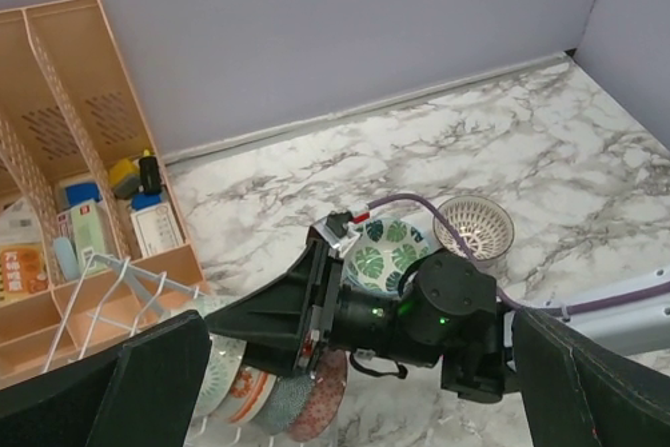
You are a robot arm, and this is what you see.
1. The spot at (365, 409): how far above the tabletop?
0.0 centimeters
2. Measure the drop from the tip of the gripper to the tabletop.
49.6 centimeters
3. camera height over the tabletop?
63.0 centimeters
